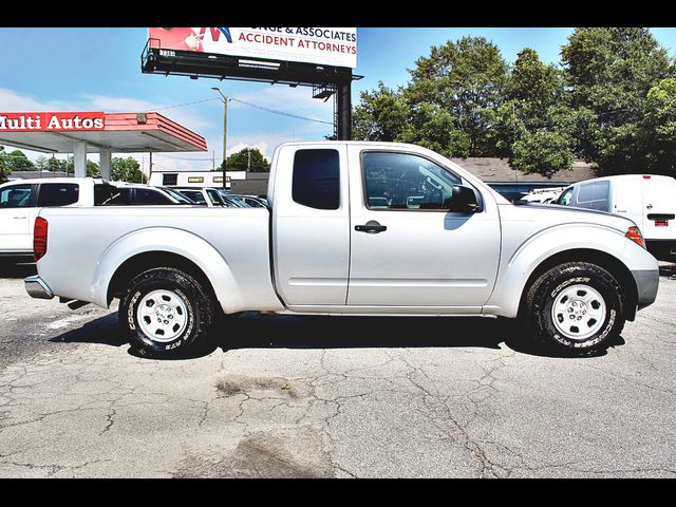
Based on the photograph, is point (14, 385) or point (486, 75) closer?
point (14, 385)

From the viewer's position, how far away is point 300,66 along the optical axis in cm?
3431

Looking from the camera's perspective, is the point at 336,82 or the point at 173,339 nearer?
the point at 173,339

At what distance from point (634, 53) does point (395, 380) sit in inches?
2158

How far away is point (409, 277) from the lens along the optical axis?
182 inches

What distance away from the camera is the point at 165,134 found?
75.2ft

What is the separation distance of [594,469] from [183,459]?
2258 mm

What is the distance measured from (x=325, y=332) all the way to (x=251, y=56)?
31226 millimetres

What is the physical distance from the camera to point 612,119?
138ft

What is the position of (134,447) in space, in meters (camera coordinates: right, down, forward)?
(-1.21, 1.15, 3.02)

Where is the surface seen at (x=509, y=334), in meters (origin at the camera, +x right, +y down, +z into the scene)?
(1.89, 0.89, 5.61)

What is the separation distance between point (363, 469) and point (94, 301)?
10.6 ft

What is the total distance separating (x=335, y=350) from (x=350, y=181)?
165cm

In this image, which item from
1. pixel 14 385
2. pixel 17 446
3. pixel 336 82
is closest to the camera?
pixel 17 446

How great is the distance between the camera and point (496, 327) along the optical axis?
5.91m

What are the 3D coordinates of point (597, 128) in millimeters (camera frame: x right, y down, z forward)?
(20922, -10099, 41125)

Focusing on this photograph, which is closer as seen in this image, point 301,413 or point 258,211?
point 301,413

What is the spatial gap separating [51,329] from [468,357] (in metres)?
4.72

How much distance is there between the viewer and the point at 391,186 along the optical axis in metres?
4.72

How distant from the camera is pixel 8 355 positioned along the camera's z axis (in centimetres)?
491

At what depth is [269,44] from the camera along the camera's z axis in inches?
1319

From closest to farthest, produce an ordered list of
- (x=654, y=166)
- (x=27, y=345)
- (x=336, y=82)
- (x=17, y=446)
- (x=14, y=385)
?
(x=17, y=446) → (x=14, y=385) → (x=27, y=345) → (x=654, y=166) → (x=336, y=82)

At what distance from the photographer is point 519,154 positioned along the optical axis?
127ft
